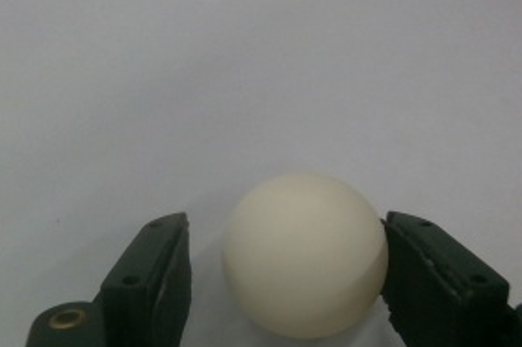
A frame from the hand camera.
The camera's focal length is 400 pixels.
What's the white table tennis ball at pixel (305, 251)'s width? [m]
0.033 m
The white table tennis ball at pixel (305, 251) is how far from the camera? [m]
0.076 m
